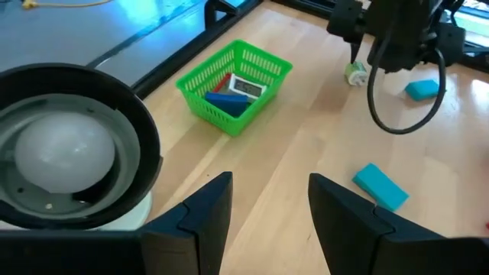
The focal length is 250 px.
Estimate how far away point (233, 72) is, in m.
0.448
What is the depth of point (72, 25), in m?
2.012
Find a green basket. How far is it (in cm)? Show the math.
Location: (241, 59)
Endpoints: (199, 116), (262, 50)
Apparent span = sqrt((262 - 199)^2 + (116 - 50)^2) = 91 px
Real span ≈ 15.2 cm
Distance from the camera = focal length * real span / apparent span = 250 * 15.2 / 91 = 41.8 cm
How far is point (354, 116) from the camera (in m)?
0.415
